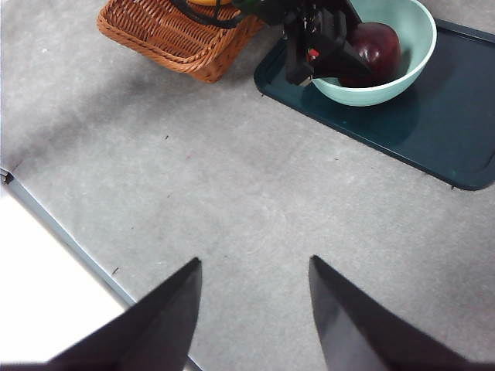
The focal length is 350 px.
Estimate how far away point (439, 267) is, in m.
0.283
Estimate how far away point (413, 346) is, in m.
0.070
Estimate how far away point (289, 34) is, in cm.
28.7
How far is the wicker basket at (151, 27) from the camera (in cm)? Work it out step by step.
Real size ~ 17.8 cm
Edges: (97, 23), (239, 51)
Size in pixels = sqrt((239 - 97)**2 + (51 - 23)**2) = 145 px
Distance = focal length * real size / size in pixels = 350 * 17.8 / 145 = 43.0 cm
